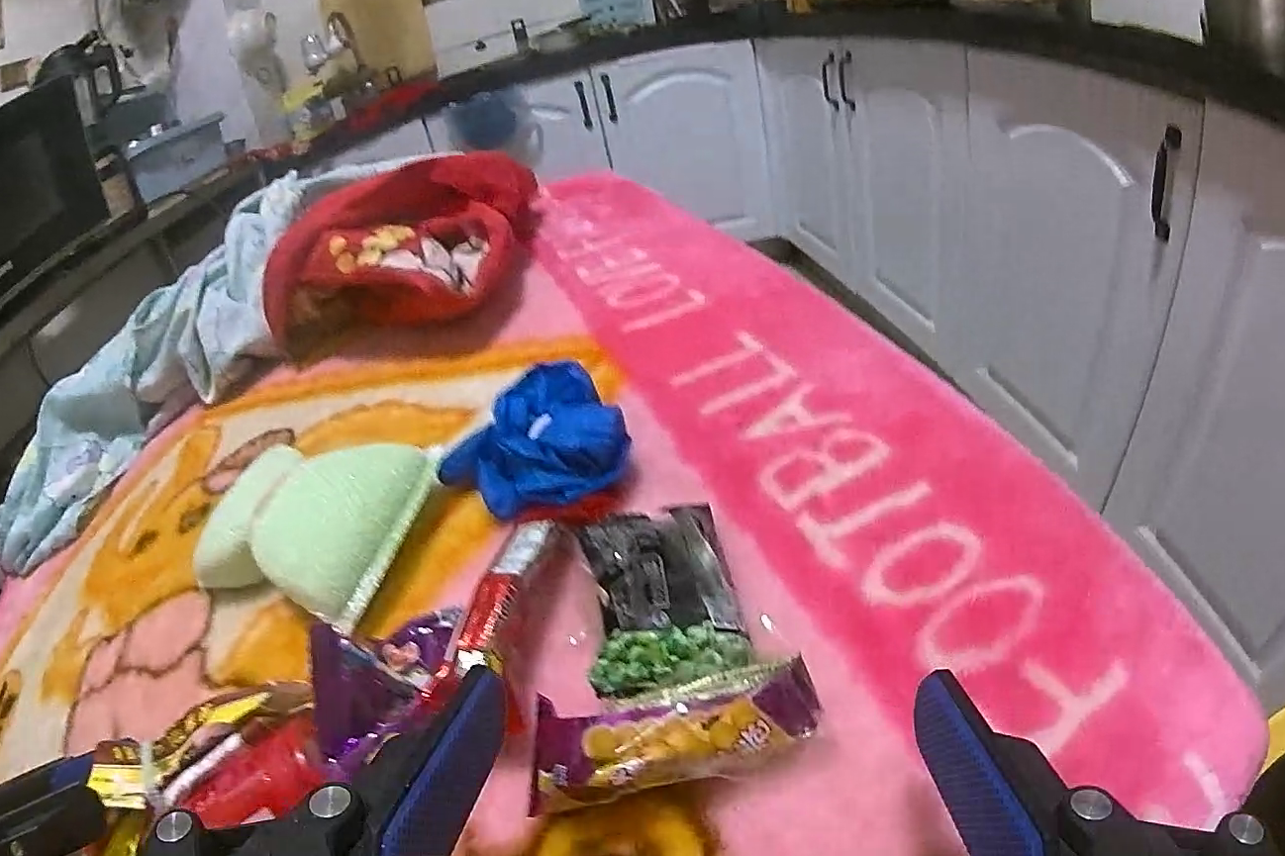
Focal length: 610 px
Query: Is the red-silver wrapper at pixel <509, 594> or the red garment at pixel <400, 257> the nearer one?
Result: red-silver wrapper
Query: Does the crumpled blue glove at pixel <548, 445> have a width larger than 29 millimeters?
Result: Yes.
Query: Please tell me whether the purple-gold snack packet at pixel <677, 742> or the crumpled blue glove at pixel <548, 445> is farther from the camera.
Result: crumpled blue glove
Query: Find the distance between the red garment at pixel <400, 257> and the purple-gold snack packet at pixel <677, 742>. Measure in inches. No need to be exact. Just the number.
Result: 13
